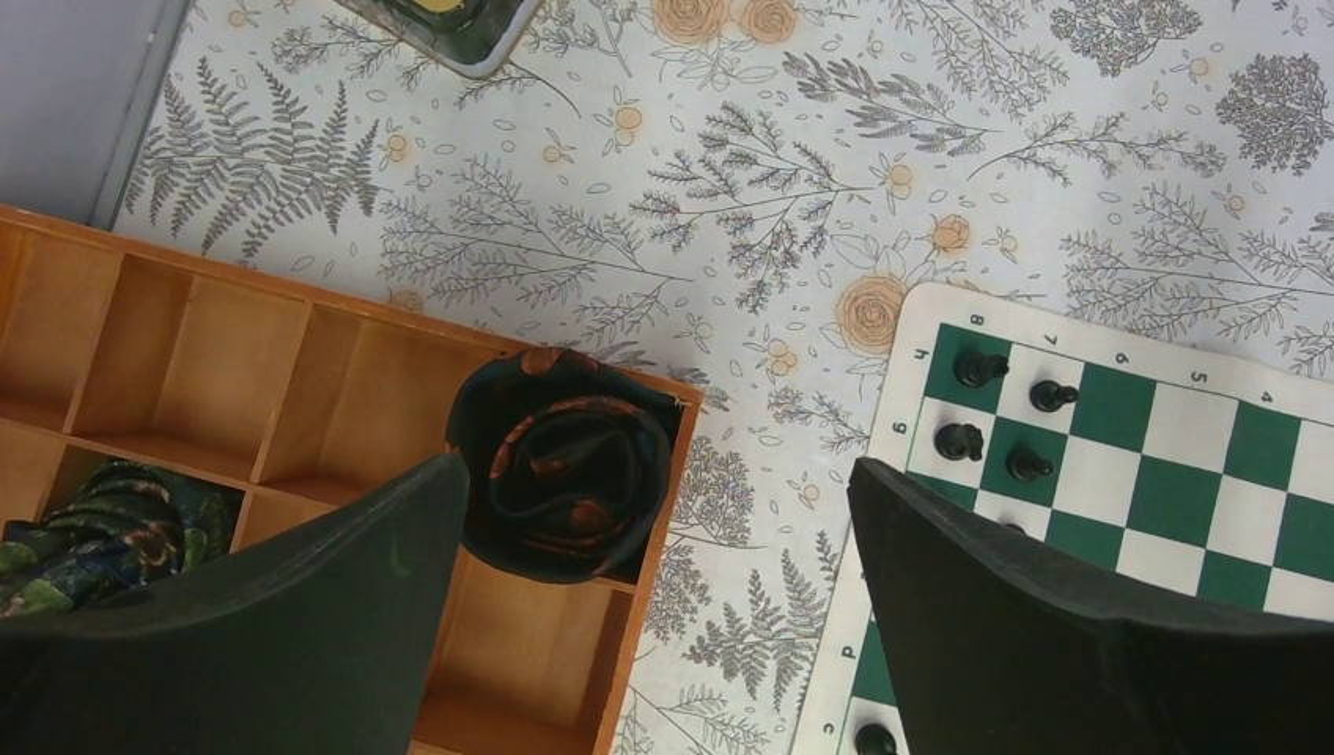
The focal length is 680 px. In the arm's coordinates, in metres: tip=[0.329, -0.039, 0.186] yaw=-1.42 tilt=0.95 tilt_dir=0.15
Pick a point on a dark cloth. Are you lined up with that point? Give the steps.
Dark cloth: at (562, 431)
Going straight down, the gripper lands at: (661, 454)
Error right in the image ≈ -0.040 m
Error up in the image ≈ 0.009 m
Image right, in the arm's axes = (cos(yaw), sin(yaw)) = (cos(-1.42), sin(-1.42)) = (0.150, -0.989)
Image up, in the arm's axes = (-sin(yaw), cos(yaw)) = (0.989, 0.150)
Move = error right * image right + error up * image up = -0.040 * (0.150, -0.989) + 0.009 * (0.989, 0.150) = (0.003, 0.041) m
Target = tip + move = (0.329, -0.039) + (0.003, 0.041) = (0.332, 0.002) m
Distance to move = sqrt(0.003^2 + 0.041^2) = 0.041 m
Lined up (within 0.02 m)? 0.041 >= 0.02, so no
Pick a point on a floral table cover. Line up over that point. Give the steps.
Floral table cover: at (678, 200)
Going straight down, the gripper lands at: (661, 454)
Error right in the image ≈ 0.008 m
Error up in the image ≈ 0.124 m
Image right, in the arm's axes = (cos(yaw), sin(yaw)) = (cos(-1.42), sin(-1.42)) = (0.150, -0.989)
Image up, in the arm's axes = (-sin(yaw), cos(yaw)) = (0.989, 0.150)
Move = error right * image right + error up * image up = 0.008 * (0.150, -0.989) + 0.124 * (0.989, 0.150) = (0.124, 0.011) m
Target = tip + move = (0.329, -0.039) + (0.124, 0.011) = (0.453, -0.028) m
Distance to move = sqrt(0.124^2 + 0.011^2) = 0.124 m
Lined up before the move (within 0.02 m)? 0.124 >= 0.02, so no
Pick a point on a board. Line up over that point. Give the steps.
Board: at (1183, 499)
Going straight down, the gripper lands at: (661, 454)
Error right in the image ≈ 0.254 m
Error up in the image ≈ -0.022 m
Image right, in the arm's axes = (cos(yaw), sin(yaw)) = (cos(-1.42), sin(-1.42)) = (0.150, -0.989)
Image up, in the arm's axes = (-sin(yaw), cos(yaw)) = (0.989, 0.150)
Move = error right * image right + error up * image up = 0.254 * (0.150, -0.989) + (-0.022) * (0.989, 0.150) = (0.016, -0.255) m
Target = tip + move = (0.329, -0.039) + (0.016, -0.255) = (0.345, -0.294) m
Distance to move = sqrt(0.016^2 + (-0.255)^2) = 0.256 m
Lined up before the move (within 0.02 m)? 0.256 >= 0.02, so no
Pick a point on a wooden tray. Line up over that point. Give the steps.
Wooden tray: at (192, 365)
Going straight down, the gripper lands at: (661, 454)
Error right in the image ≈ -0.231 m
Error up in the image ≈ 0.040 m
Image right, in the arm's axes = (cos(yaw), sin(yaw)) = (cos(-1.42), sin(-1.42)) = (0.150, -0.989)
Image up, in the arm's axes = (-sin(yaw), cos(yaw)) = (0.989, 0.150)
Move = error right * image right + error up * image up = -0.231 * (0.150, -0.989) + 0.040 * (0.989, 0.150) = (0.005, 0.234) m
Target = tip + move = (0.329, -0.039) + (0.005, 0.234) = (0.334, 0.195) m
Distance to move = sqrt(0.005^2 + 0.234^2) = 0.234 m
Lined up before the move (within 0.02 m)? 0.234 >= 0.02, so no
